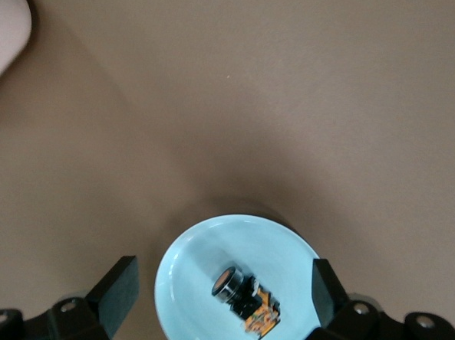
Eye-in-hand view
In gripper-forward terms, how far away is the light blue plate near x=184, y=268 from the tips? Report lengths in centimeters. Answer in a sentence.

Only counting the approach direction, the light blue plate near x=184, y=268 is forward of the fingertip plane by 14.3 centimeters.

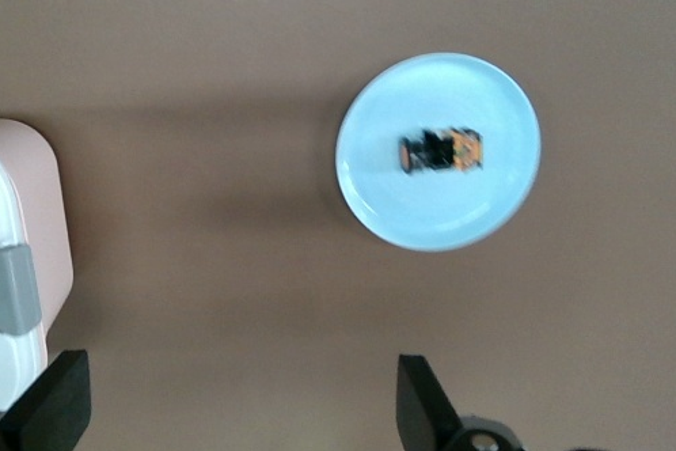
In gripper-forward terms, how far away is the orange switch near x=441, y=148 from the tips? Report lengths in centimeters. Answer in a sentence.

Only counting the approach direction, the orange switch near x=441, y=148 is forward of the fingertip plane by 30.6 centimeters.

